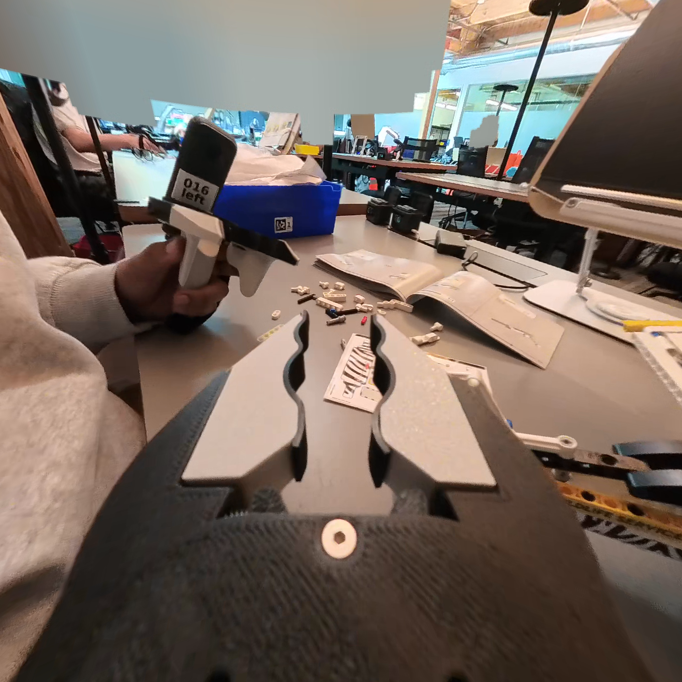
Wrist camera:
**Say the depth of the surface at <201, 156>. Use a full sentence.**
Relative to the camera, the surface at <201, 156> sits at a depth of 27.9 centimeters.

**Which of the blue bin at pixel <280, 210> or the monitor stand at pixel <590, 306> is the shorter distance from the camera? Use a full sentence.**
Weighing the blue bin at pixel <280, 210> against the monitor stand at pixel <590, 306> for camera distance, the nearer is the monitor stand.

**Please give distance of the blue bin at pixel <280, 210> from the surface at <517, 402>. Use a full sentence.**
distance from the blue bin at pixel <280, 210> to the surface at <517, 402> is roughly 51.5 centimeters

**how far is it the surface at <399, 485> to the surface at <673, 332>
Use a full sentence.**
The direct distance between the surface at <399, 485> and the surface at <673, 332> works out to 25.3 centimeters.

